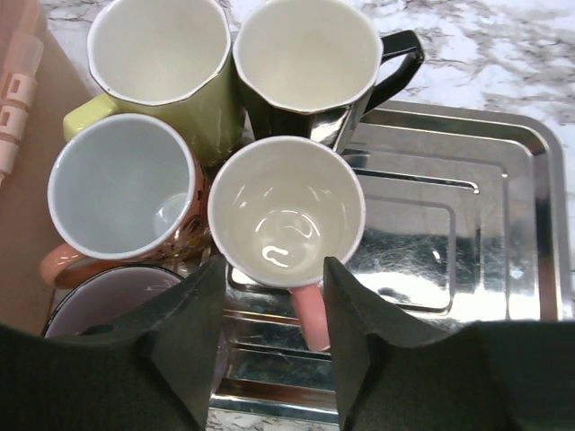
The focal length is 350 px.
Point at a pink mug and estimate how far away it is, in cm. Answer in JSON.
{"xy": [128, 189], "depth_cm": 23.9}
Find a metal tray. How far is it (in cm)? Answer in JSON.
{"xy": [464, 244], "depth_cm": 28.5}
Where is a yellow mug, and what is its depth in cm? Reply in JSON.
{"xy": [160, 60], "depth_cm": 20.9}
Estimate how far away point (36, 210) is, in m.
0.23
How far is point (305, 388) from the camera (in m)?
0.26
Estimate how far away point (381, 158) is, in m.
0.30
